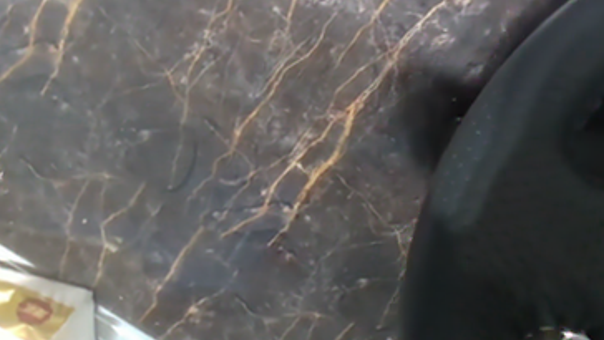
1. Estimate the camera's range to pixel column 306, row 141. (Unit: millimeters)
391 millimeters
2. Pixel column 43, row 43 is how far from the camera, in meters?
0.397 meters
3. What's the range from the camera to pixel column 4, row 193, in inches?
17.8 inches
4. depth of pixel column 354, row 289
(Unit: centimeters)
43.2 centimeters
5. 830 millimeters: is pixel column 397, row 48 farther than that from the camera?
No
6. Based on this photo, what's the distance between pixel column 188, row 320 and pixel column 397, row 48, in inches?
8.9 inches
